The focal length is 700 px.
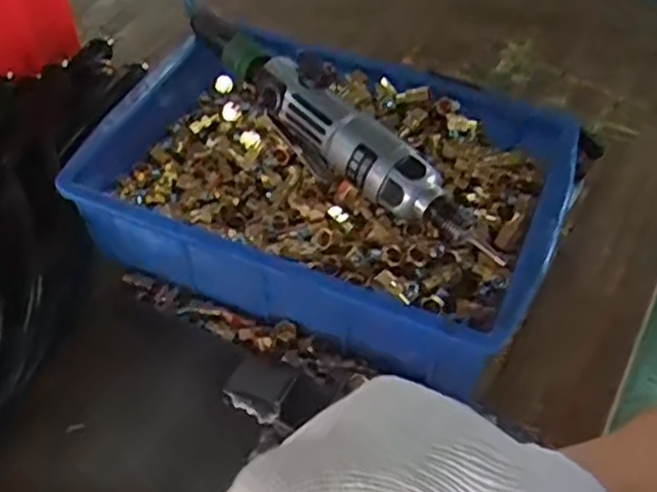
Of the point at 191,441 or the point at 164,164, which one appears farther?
the point at 164,164

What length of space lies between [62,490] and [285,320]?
0.521 feet

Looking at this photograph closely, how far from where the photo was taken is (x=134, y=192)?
481 millimetres

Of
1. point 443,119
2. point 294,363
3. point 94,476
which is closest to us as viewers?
point 94,476

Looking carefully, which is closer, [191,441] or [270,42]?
[191,441]

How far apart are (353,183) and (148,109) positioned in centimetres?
18.0

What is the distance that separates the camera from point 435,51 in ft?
2.22

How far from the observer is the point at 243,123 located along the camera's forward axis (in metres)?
0.51

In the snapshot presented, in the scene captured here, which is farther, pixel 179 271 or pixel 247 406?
pixel 179 271

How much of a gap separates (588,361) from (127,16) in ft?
1.81

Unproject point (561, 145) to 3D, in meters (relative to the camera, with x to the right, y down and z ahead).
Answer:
(0.161, -0.070, 0.484)

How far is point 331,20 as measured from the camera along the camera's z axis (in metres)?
0.77

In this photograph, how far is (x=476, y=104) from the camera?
52.2 cm

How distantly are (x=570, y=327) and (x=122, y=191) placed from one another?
1.274ft

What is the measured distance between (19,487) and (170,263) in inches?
6.13

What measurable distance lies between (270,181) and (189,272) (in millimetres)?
83

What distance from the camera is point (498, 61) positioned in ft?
2.23

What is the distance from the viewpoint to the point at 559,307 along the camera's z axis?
591 millimetres

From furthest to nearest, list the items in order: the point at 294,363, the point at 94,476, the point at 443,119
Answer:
the point at 443,119 → the point at 294,363 → the point at 94,476

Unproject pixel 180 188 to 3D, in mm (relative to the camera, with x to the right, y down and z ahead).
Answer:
(-102, -40, 485)

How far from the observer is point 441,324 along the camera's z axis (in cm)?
37.2

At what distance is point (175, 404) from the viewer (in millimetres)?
411

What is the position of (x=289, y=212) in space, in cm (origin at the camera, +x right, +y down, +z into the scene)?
(-2.5, -2.2, 45.0)
